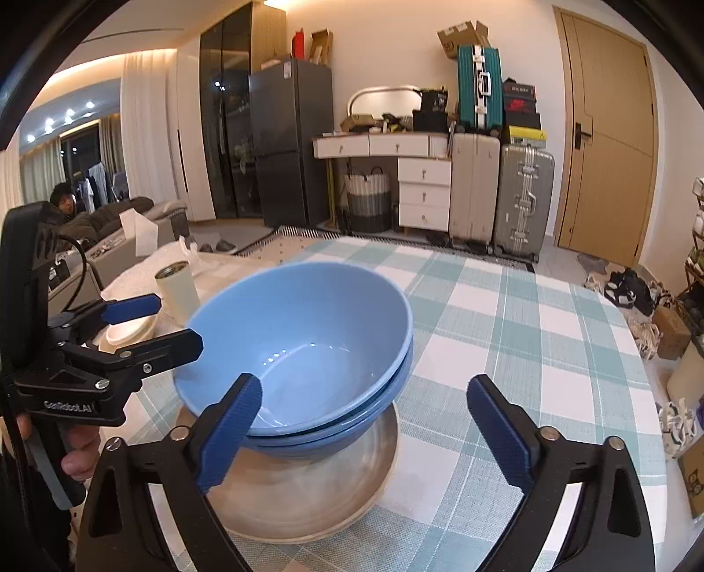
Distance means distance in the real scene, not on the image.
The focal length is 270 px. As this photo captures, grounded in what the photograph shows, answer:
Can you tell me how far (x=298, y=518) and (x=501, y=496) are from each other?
18.5 cm

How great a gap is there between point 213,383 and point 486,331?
1.203ft

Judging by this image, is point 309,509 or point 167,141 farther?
point 167,141

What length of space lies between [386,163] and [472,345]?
220.2 centimetres

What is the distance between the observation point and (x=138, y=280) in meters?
0.66

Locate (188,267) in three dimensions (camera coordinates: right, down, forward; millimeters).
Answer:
(-410, -84, 531)

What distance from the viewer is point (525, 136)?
4.612ft

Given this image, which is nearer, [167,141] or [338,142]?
[338,142]

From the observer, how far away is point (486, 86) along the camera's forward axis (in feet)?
4.12

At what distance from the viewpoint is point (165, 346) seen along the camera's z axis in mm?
143

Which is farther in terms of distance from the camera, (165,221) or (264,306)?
(165,221)

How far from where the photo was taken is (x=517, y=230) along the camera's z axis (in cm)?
168.3

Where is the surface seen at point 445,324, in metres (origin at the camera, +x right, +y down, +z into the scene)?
(0.126, 0.033, 0.403)

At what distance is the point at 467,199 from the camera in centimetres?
175.6

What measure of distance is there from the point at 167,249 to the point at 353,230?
1724 mm

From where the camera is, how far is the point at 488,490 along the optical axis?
0.19 metres

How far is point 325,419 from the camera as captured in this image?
125 millimetres
